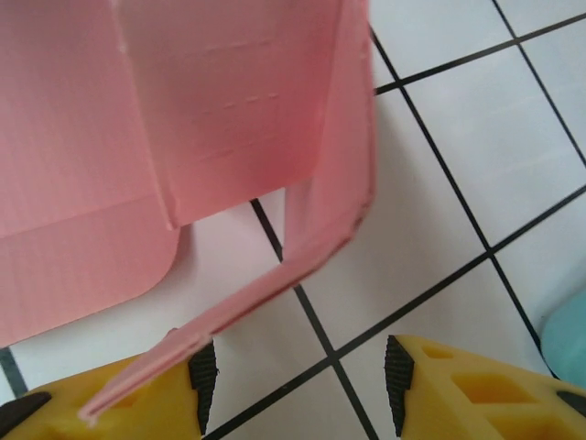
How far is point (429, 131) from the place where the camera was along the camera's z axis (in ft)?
0.621

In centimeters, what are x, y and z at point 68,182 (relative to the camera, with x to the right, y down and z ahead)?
(-8.4, -1.5, 13.4)

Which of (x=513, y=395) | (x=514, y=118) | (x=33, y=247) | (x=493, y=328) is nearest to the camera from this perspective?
(x=513, y=395)

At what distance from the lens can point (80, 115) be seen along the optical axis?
0.140m

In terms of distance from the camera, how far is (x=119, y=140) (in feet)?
0.468

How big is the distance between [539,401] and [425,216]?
0.124m

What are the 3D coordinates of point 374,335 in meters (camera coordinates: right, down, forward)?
(0.036, 0.048, 0.157)

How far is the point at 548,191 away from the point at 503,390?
181 mm

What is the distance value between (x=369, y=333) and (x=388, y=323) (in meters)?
0.011

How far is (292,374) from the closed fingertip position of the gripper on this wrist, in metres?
0.056

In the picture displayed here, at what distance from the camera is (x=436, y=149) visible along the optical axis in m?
0.188

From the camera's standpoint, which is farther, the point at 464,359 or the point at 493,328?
the point at 493,328

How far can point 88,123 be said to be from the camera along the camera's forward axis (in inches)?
5.54

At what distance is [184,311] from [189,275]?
1.4 cm

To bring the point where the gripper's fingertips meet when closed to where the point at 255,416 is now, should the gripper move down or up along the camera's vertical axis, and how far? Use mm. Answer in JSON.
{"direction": "down", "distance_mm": 39}

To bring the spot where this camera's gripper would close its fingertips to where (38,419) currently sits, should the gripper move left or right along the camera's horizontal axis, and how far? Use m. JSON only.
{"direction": "left", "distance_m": 0.043}

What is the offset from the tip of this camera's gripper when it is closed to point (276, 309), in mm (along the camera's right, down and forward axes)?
(-9, 0, 54)

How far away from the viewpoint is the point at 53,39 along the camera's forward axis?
14.2cm

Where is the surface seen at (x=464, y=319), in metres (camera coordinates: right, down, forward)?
(0.082, 0.046, 0.172)

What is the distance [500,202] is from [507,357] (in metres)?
0.079

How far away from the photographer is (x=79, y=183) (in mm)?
135

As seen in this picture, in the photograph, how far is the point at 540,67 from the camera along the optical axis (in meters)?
0.227

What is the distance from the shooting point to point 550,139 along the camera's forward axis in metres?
0.215

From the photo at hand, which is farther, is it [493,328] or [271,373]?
[493,328]

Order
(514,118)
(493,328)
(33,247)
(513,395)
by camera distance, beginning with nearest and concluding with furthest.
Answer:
(513,395), (33,247), (493,328), (514,118)

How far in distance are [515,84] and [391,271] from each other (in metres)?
0.148

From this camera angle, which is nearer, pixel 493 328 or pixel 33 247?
pixel 33 247
